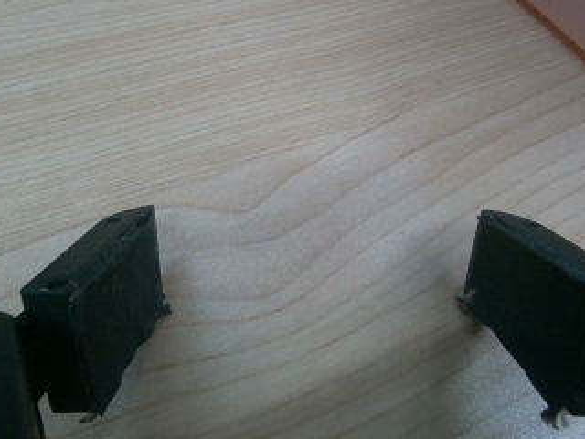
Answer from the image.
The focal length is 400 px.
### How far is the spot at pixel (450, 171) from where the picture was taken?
16.1 cm

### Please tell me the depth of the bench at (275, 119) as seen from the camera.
16.3 cm

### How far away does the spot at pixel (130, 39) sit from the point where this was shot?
17.4 cm

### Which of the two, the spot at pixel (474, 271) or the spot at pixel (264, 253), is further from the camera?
the spot at pixel (264, 253)

